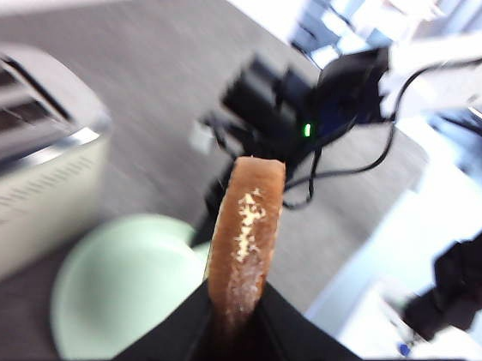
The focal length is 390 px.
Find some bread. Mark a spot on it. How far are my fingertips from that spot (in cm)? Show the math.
Where the fingertips would meet: pixel (234, 284), depth ~ 13.3 cm
Bread: pixel (245, 231), depth ~ 9.9 cm
Ahead = object depth - fingertip depth = 9.9 - 13.3 = -3.4 cm
Right of the fingertips ~ 0.3 cm
Down from the fingertips ~ -2.0 cm
Distance = sqrt(ahead**2 + right**2 + down**2) = sqrt((-3.4)**2 + 0.3**2 + (-2.0)**2) = 4.0 cm
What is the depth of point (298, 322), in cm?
9.4
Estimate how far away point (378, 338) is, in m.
0.536
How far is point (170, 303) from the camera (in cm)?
45.8
